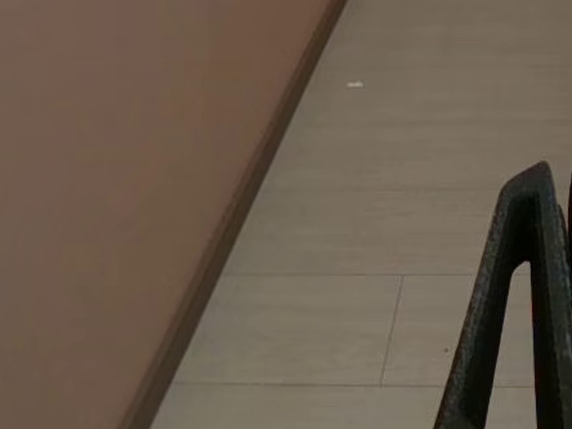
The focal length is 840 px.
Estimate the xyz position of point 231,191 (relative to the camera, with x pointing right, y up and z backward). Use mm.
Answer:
(-78, 34, -1346)

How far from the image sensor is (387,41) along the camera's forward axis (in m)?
1.784

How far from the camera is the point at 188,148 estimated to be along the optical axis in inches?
47.46

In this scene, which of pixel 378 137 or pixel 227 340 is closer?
pixel 227 340

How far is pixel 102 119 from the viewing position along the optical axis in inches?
39.65

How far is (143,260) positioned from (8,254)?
0.249 metres

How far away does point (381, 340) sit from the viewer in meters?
1.086

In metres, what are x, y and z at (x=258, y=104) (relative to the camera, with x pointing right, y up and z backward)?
(-0.040, 0.183, -1.460)

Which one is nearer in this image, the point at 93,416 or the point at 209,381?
the point at 93,416

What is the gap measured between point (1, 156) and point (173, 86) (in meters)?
0.358

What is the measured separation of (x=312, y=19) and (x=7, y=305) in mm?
1067

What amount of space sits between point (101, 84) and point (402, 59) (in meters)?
0.845

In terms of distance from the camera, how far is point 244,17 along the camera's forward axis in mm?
1405

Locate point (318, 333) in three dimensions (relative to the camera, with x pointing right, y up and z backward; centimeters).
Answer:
(4.6, -15.8, -112.6)

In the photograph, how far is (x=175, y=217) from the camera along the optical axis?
3.834 ft

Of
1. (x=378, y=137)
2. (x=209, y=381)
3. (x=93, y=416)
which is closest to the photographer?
(x=93, y=416)

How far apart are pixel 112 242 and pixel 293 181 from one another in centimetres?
46.5

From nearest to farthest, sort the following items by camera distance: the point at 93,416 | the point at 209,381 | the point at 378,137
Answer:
the point at 93,416 → the point at 209,381 → the point at 378,137

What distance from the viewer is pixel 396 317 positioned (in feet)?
3.658

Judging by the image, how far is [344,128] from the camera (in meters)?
1.533

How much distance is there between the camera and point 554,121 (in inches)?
55.65

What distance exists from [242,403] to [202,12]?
1.842ft
